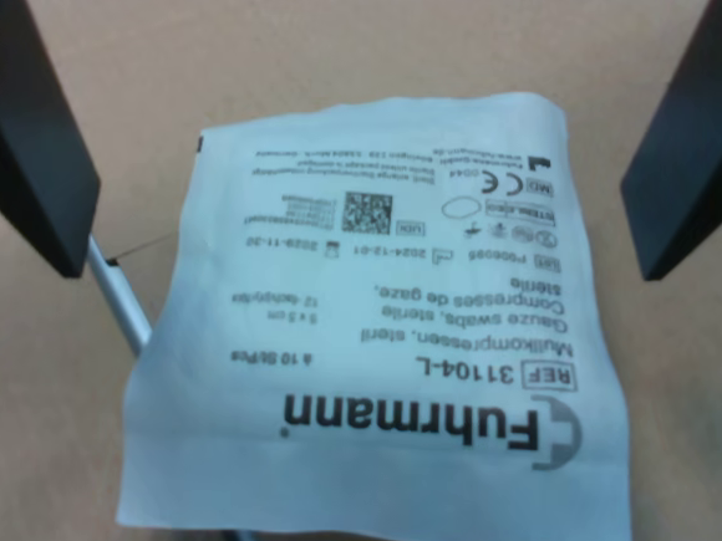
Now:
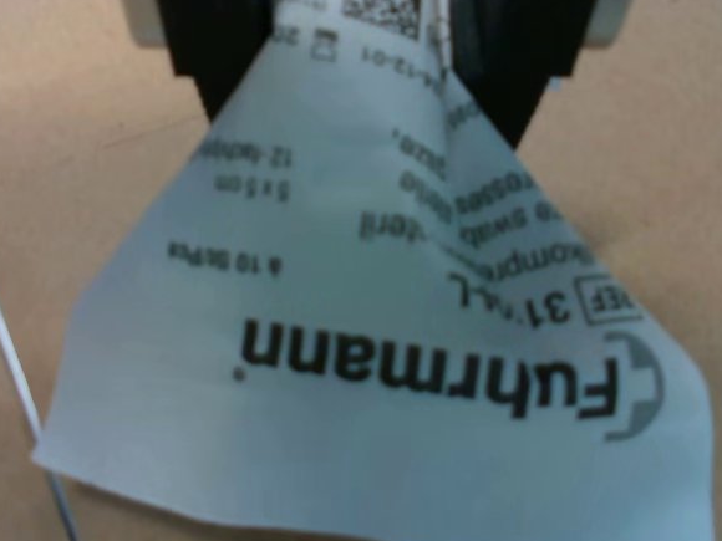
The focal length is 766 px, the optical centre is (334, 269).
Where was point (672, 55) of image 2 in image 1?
[624, 146]
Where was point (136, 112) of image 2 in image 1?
hidden
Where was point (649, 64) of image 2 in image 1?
[604, 154]
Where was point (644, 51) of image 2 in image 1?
[601, 142]
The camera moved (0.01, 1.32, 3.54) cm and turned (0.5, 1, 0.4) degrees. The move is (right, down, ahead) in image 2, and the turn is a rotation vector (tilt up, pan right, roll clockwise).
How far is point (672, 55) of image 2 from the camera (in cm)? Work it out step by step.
In image 1: (624, 146)
Lens distortion: small
Corrected for the turn = (624, 146) rotated by (-0.5, -1, -0.4) degrees = (608, 152)
Parallax in y = 152 - 55 = 97 px
Pixels from centre = 152 - 269 = -117 px
Depth = (focal length * move down - pixels from centre * move ahead) / parallax = (766 * 1.32 - (-117) * 3.54) / 97 = (1011.12 - (-414.18)) / 97 = 1425.3 / 97 = 14.7 cm
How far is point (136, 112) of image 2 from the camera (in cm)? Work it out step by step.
In image 1: hidden, so can't triangulate
Estimated depth: about 14.3 cm
